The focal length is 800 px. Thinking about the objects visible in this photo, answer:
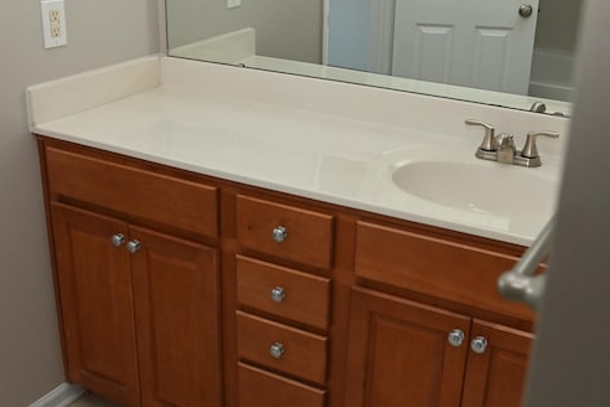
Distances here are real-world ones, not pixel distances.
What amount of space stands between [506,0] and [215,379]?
3.79 ft

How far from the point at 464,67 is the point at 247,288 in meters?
0.76

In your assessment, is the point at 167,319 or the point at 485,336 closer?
the point at 485,336

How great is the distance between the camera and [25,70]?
77.7 inches

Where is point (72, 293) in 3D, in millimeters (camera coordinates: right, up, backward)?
(-630, -244, -2160)

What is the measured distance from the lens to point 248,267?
70.9 inches

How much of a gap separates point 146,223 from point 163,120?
317mm

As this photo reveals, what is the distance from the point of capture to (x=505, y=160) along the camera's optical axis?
181 cm

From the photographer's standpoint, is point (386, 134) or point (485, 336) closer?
point (485, 336)

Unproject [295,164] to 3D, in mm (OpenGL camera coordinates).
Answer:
(-21, 88, -1805)

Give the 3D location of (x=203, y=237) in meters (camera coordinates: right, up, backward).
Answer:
(-0.24, -0.08, -1.86)

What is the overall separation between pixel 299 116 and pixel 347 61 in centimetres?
19

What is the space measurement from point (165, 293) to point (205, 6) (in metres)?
0.88

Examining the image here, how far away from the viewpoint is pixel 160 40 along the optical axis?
7.77ft

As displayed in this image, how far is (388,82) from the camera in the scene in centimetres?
207

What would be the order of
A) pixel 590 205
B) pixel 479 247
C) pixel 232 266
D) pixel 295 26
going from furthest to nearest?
pixel 295 26 → pixel 232 266 → pixel 479 247 → pixel 590 205

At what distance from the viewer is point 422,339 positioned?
1642mm

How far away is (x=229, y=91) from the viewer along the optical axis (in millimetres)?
2288

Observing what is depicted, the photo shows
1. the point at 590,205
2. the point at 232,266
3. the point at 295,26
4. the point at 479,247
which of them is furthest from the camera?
the point at 295,26

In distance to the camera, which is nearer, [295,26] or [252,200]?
[252,200]

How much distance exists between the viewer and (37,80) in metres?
2.01

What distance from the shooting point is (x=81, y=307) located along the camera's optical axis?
216 centimetres

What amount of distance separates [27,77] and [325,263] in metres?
0.90
